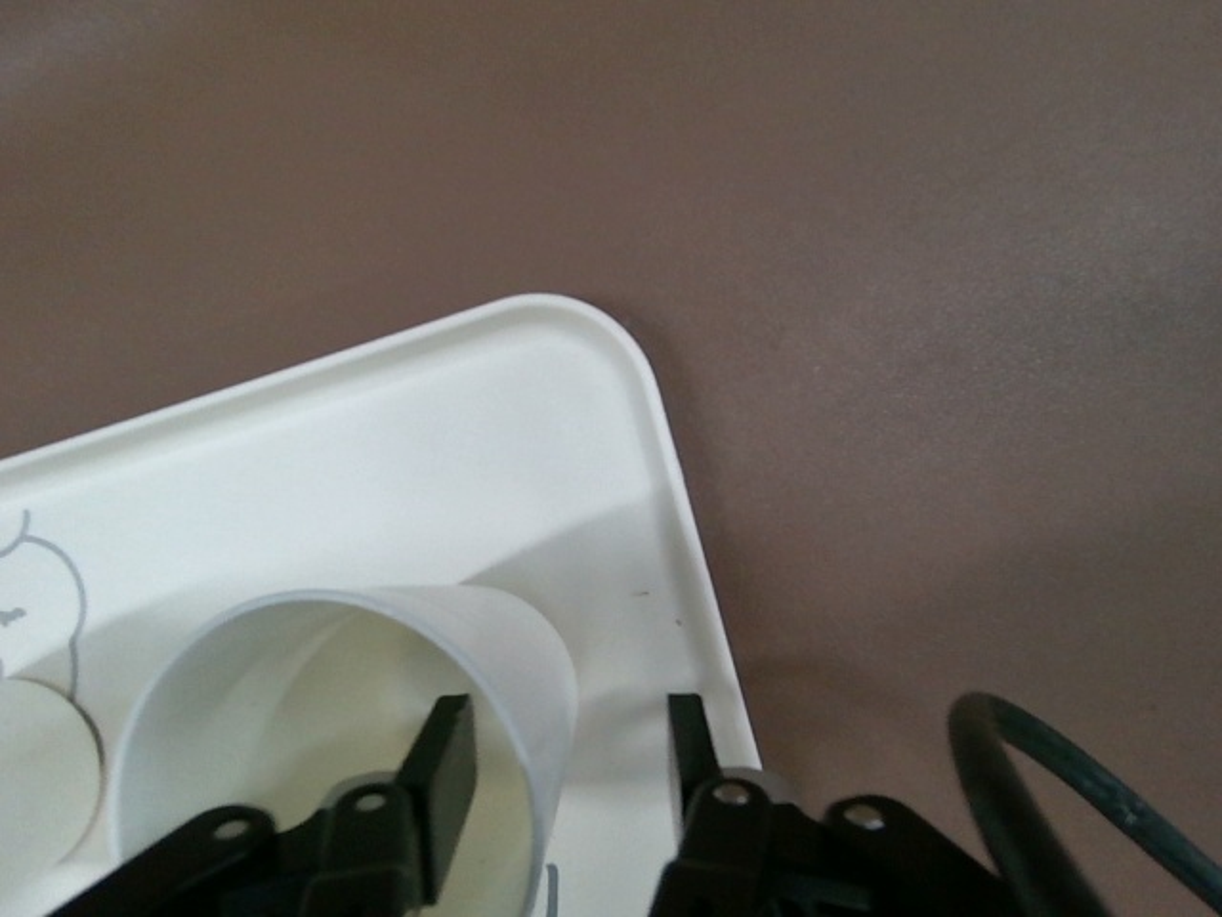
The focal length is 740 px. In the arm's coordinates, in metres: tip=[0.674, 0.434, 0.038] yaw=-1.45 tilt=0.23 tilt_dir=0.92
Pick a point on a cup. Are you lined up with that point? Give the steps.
Cup: at (308, 688)
Going straight down, the gripper lands at: (566, 730)
Offset right in the image ≈ -0.067 m
Offset up in the image ≈ 0.006 m
Image right, in the arm's axes = (cos(yaw), sin(yaw)) = (cos(-1.45), sin(-1.45)) = (0.121, -0.993)
Image up, in the arm's axes = (-sin(yaw), cos(yaw)) = (0.993, 0.121)
Move = offset right · image right + offset up · image up = -0.067 · (0.121, -0.993) + 0.006 · (0.993, 0.121) = (-0.002, 0.067) m
New position = tip + move = (0.674, 0.434) + (-0.002, 0.067) = (0.672, 0.501) m
Length of the move = √((-0.002)² + 0.067²) = 0.067 m
Lined up (within 0.02 m)? 0.067 ≥ 0.02, so no
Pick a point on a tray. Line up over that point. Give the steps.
Tray: at (489, 447)
Going straight down, the gripper lands at: (566, 730)
Offset right in the image ≈ -0.029 m
Offset up in the image ≈ 0.066 m
Image right, in the arm's axes = (cos(yaw), sin(yaw)) = (cos(-1.45), sin(-1.45)) = (0.121, -0.993)
Image up, in the arm's axes = (-sin(yaw), cos(yaw)) = (0.993, 0.121)
Move = offset right · image right + offset up · image up = -0.029 · (0.121, -0.993) + 0.066 · (0.993, 0.121) = (0.062, 0.037) m
New position = tip + move = (0.674, 0.434) + (0.062, 0.037) = (0.736, 0.471) m
Length of the move = √(0.062² + 0.037²) = 0.072 m
Already lined up (within 0.02 m)? 0.072 ≥ 0.02, so no
